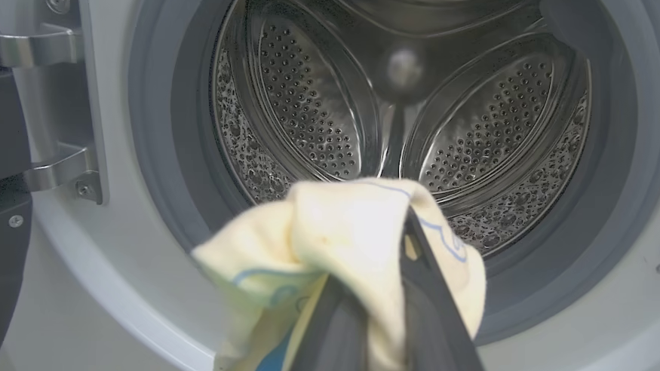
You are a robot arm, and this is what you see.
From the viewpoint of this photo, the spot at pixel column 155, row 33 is 16.7 cm away.
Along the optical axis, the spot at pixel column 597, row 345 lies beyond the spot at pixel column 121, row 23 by 6.0 cm.
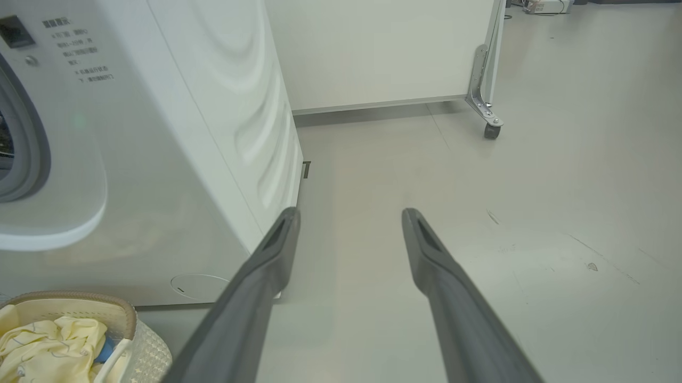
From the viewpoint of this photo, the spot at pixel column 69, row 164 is 24.4 cm away.
